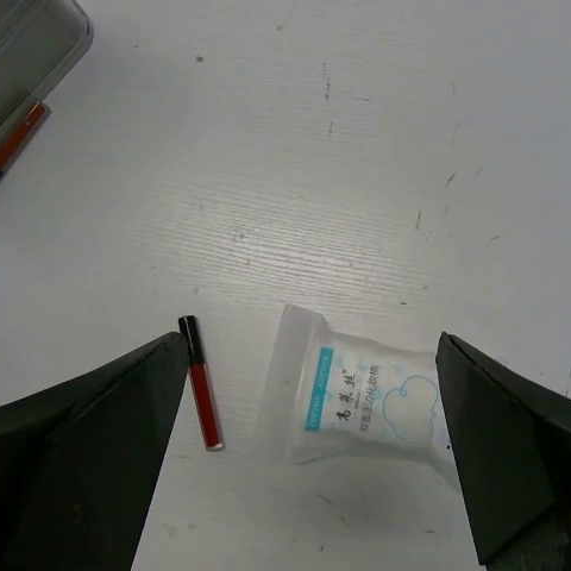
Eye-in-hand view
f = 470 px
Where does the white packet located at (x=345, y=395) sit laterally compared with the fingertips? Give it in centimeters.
1.6cm to the right

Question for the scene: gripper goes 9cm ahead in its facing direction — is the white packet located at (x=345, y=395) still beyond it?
no

